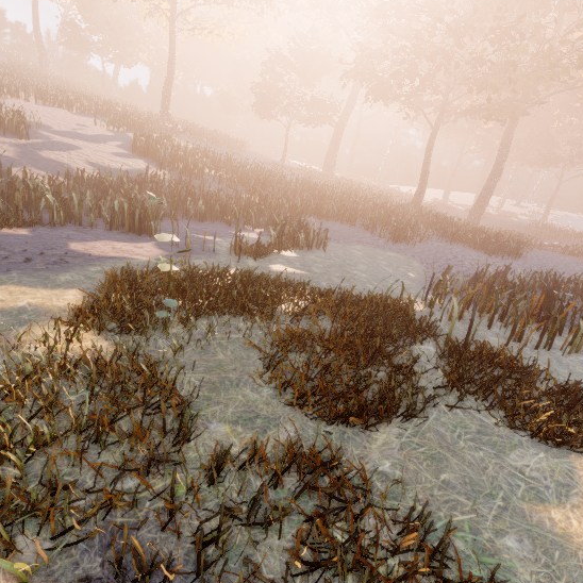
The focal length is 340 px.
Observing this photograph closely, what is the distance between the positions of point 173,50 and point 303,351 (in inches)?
1470

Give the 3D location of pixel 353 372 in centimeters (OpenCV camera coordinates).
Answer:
(102, 134, 558)

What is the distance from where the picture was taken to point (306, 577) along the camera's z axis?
2638mm

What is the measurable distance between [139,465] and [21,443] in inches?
52.2

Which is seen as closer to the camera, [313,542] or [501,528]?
[313,542]

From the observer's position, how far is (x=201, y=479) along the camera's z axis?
3.35 meters

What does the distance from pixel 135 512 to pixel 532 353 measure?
8266mm

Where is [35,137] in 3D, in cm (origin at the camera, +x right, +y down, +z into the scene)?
(-1465, -878, 1950)

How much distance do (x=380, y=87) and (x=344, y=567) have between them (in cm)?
3299

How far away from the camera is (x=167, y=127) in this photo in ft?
109

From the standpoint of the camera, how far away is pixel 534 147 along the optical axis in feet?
170

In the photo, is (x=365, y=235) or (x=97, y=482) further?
(x=365, y=235)

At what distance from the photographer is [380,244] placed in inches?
777

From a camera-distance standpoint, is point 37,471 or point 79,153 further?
point 79,153

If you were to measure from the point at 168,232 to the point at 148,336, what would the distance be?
8.29m

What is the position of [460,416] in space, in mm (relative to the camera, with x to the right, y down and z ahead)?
(2430, 1808, 4902)

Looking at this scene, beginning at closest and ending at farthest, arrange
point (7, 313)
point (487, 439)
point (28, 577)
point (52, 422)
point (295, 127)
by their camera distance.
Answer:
point (28, 577)
point (52, 422)
point (487, 439)
point (7, 313)
point (295, 127)

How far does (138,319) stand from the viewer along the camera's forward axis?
5.84 m

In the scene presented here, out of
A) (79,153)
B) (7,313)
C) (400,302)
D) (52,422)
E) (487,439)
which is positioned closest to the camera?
(52,422)

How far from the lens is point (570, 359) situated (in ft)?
25.6

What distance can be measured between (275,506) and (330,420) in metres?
1.40

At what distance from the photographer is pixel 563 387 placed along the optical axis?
6072 millimetres

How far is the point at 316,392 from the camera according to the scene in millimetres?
4934
